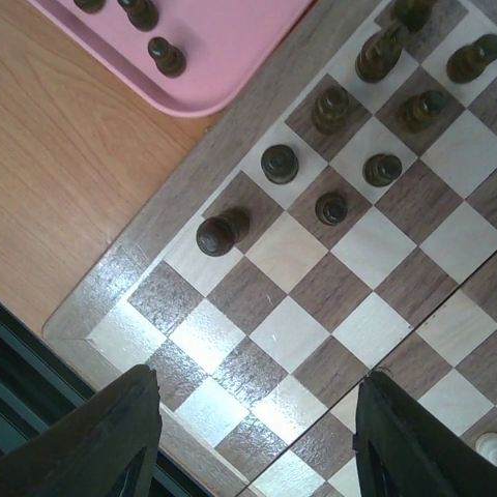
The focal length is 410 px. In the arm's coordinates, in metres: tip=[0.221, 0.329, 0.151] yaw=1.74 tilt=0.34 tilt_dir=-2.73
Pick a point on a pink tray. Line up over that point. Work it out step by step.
Pink tray: pixel (226, 36)
Where the gripper would land: (281, 288)
Offset right in the picture ≈ -0.033 m
Offset up in the picture ≈ 0.130 m
Picture right, in the arm's axes = (cos(yaw), sin(yaw)) = (cos(1.74), sin(1.74)) = (-0.168, 0.986)
Picture up, in the arm's axes = (-sin(yaw), cos(yaw)) = (-0.986, -0.168)
Move = offset right · picture right + offset up · picture up = -0.033 · (-0.168, 0.986) + 0.130 · (-0.986, -0.168) = (-0.123, -0.054) m
Goal = tip + move = (0.221, 0.329) + (-0.123, -0.054) = (0.098, 0.275) m
Length of the move = √((-0.123)² + (-0.054)²) = 0.134 m
Lined up already (within 0.02 m)? 0.134 ≥ 0.02, so no
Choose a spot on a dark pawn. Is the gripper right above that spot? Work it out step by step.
Dark pawn: pixel (223, 230)
Where the gripper would land: (281, 288)
Offset right in the picture ≈ -0.022 m
Offset up in the picture ≈ 0.033 m
Picture right, in the arm's axes = (cos(yaw), sin(yaw)) = (cos(1.74), sin(1.74)) = (-0.168, 0.986)
Picture up, in the arm's axes = (-sin(yaw), cos(yaw)) = (-0.986, -0.168)
Move = offset right · picture right + offset up · picture up = -0.022 · (-0.168, 0.986) + 0.033 · (-0.986, -0.168) = (-0.029, -0.027) m
Goal = tip + move = (0.221, 0.329) + (-0.029, -0.027) = (0.192, 0.302) m
Length of the move = √((-0.029)² + (-0.027)²) = 0.040 m
Lined up (within 0.02 m)? 0.040 ≥ 0.02, so no
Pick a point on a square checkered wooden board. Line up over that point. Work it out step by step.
Square checkered wooden board: pixel (448, 284)
Where the gripper would land: (281, 288)
Offset right in the picture ≈ 0.082 m
Offset up in the picture ≈ 0.004 m
Picture right, in the arm's axes = (cos(yaw), sin(yaw)) = (cos(1.74), sin(1.74)) = (-0.168, 0.986)
Picture up, in the arm's axes = (-sin(yaw), cos(yaw)) = (-0.986, -0.168)
Move = offset right · picture right + offset up · picture up = 0.082 · (-0.168, 0.986) + 0.004 · (-0.986, -0.168) = (-0.018, 0.080) m
Goal = tip + move = (0.221, 0.329) + (-0.018, 0.080) = (0.203, 0.409) m
Length of the move = √((-0.018)² + 0.080²) = 0.082 m
Lined up already (within 0.02 m)? 0.082 ≥ 0.02, so no
